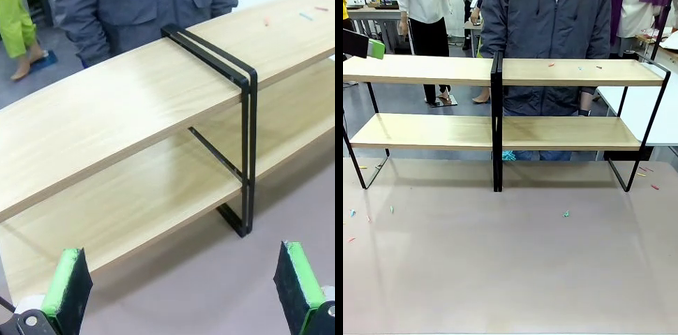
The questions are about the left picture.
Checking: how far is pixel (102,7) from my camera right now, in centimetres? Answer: 74.4
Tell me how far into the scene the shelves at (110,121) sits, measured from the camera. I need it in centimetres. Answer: 39.5
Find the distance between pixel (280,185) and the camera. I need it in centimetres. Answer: 70.6
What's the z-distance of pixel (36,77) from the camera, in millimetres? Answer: 2499
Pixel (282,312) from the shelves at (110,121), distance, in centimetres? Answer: 42.5
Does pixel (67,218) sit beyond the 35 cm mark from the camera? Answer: Yes
